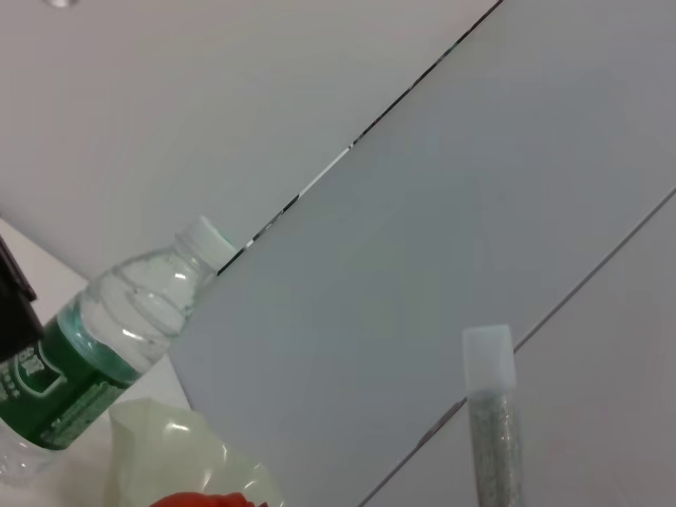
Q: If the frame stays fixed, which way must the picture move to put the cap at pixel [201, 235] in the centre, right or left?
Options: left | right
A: right
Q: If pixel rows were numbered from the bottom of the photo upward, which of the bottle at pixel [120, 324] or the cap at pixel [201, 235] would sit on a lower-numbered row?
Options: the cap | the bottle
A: the bottle
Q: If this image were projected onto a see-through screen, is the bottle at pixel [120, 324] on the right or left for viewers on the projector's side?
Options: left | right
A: left
